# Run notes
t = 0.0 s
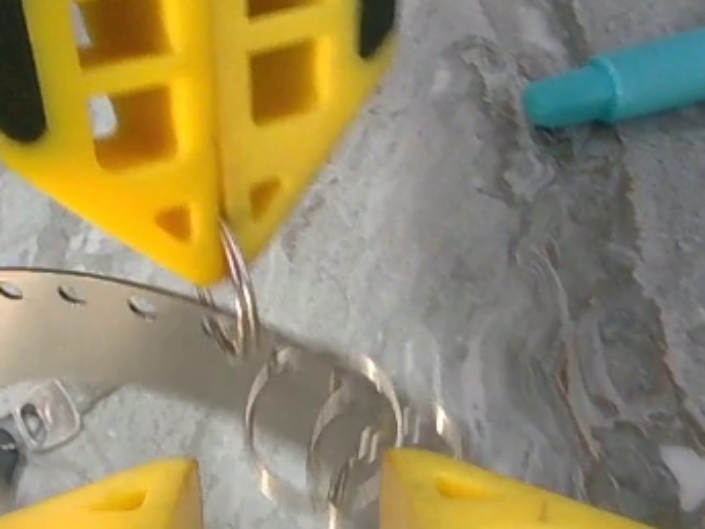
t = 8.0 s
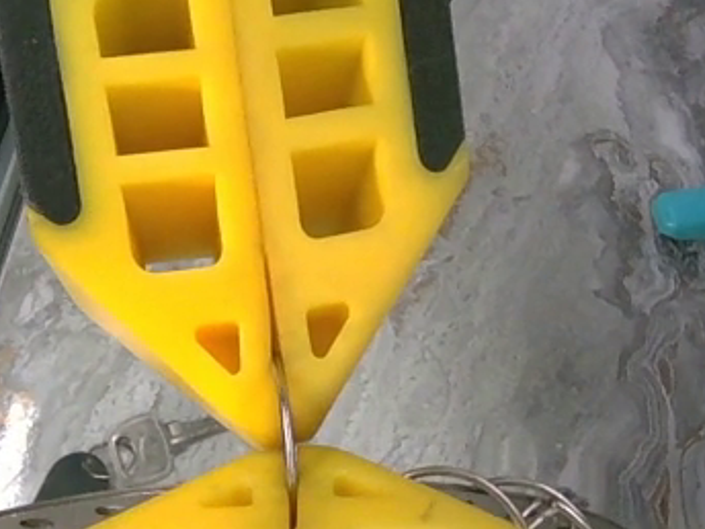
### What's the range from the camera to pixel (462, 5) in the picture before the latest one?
418mm

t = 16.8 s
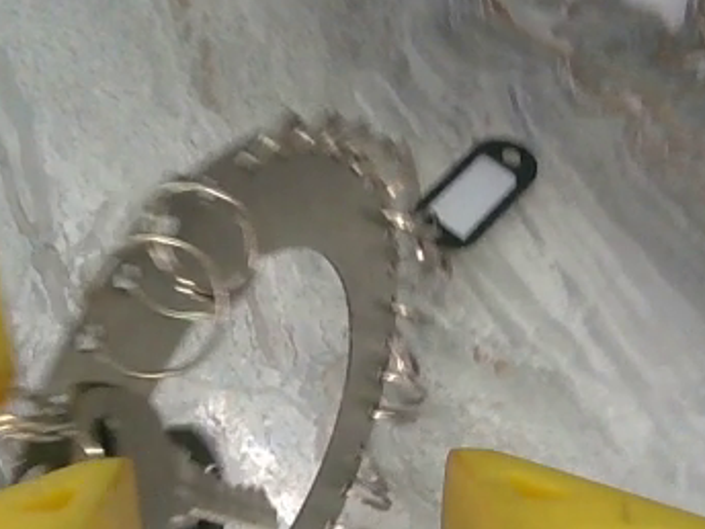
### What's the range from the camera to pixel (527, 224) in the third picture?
257mm

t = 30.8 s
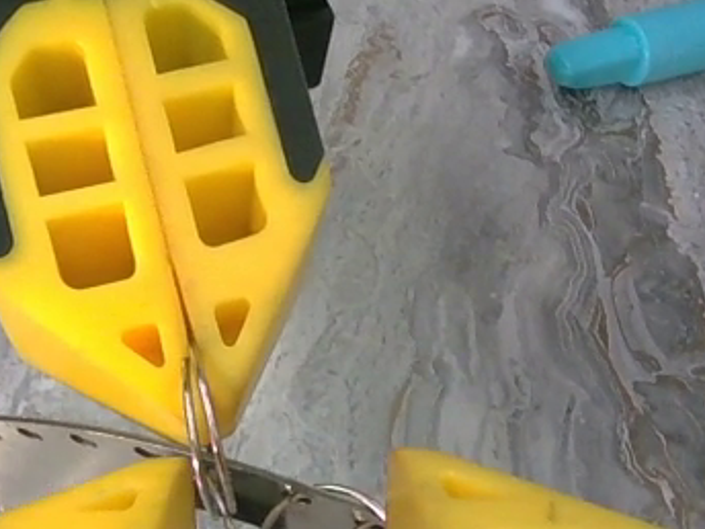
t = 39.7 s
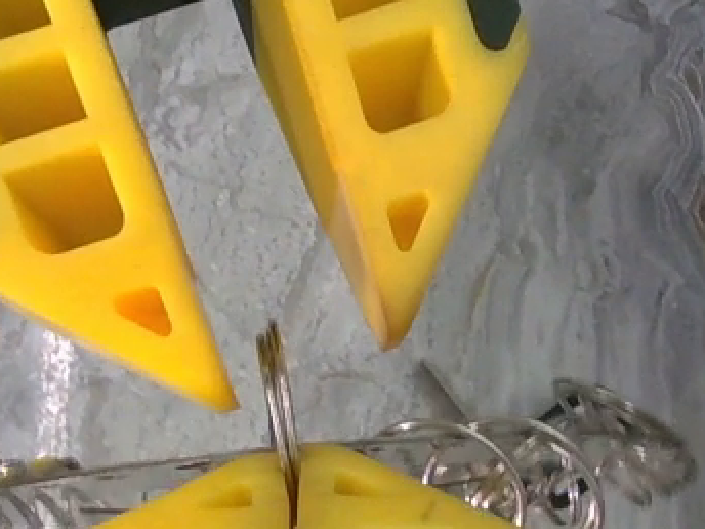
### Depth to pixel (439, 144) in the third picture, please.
273mm

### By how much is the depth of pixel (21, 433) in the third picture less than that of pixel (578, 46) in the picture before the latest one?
234mm

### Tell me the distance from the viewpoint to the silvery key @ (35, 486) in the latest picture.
241mm

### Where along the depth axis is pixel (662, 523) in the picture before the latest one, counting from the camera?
260mm

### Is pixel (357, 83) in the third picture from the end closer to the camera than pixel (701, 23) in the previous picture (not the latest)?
yes

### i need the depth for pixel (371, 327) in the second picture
93mm

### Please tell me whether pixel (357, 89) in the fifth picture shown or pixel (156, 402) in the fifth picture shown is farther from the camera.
pixel (156, 402) in the fifth picture shown

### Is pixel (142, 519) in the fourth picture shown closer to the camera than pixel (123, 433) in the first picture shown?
yes

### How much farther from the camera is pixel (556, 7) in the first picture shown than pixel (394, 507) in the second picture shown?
343mm

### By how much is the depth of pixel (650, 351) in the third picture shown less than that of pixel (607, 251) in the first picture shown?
102mm

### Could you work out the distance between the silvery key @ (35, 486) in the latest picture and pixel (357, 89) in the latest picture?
197mm

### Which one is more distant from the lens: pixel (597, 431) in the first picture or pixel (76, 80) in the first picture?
pixel (597, 431) in the first picture

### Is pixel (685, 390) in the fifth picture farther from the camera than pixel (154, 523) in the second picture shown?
yes

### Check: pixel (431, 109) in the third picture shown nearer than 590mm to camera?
yes

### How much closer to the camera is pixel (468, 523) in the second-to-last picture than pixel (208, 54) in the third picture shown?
243mm

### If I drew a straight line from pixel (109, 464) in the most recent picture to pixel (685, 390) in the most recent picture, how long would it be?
177mm

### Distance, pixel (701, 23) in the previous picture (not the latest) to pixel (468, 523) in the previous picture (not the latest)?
339mm

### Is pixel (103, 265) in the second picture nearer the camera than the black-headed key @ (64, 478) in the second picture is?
yes

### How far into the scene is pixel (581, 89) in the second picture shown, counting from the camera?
423mm

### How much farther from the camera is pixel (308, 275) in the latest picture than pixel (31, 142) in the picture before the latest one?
168mm

